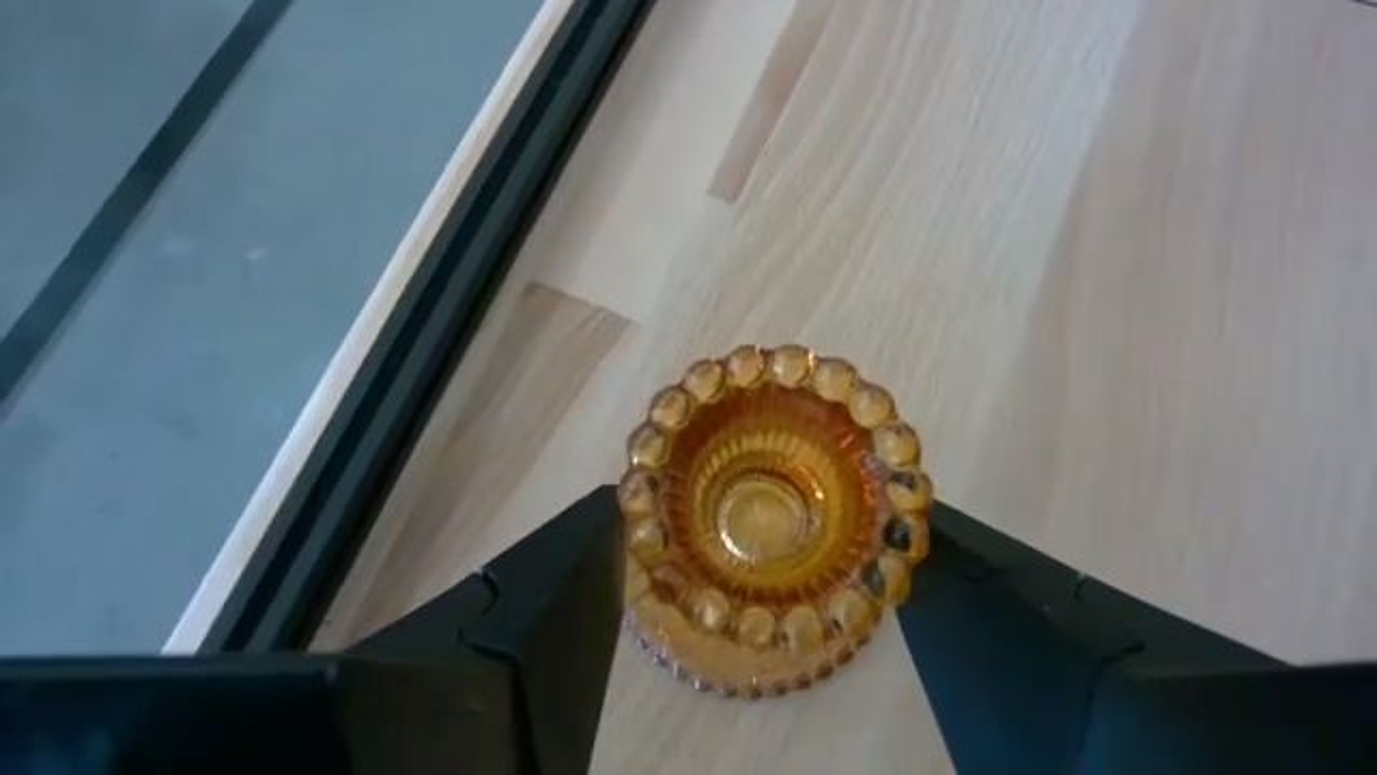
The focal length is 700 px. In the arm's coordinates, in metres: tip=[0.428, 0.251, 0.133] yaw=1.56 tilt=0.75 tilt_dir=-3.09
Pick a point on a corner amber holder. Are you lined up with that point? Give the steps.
Corner amber holder: pixel (777, 485)
Spot straight below the gripper: (758, 516)
Error right in the image ≈ 0.003 m
Error up in the image ≈ 0.000 m
Image right, in the arm's axes = (cos(yaw), sin(yaw)) = (cos(1.56), sin(1.56)) = (0.011, 1.000)
Image up, in the arm's axes = (-sin(yaw), cos(yaw)) = (-1.000, 0.011)
Move = error right × image right + error up × image up = 0.003 × (0.011, 1.000) + 0.000 × (-1.000, 0.011) = (0.000, 0.003) m
Target = tip + move = (0.428, 0.251) + (0.000, 0.003) = (0.428, 0.254) m
Length of the move = √(0.000² + 0.003²) = 0.003 m
Lined up (within 0.02 m)? 0.003 < 0.02, so yes
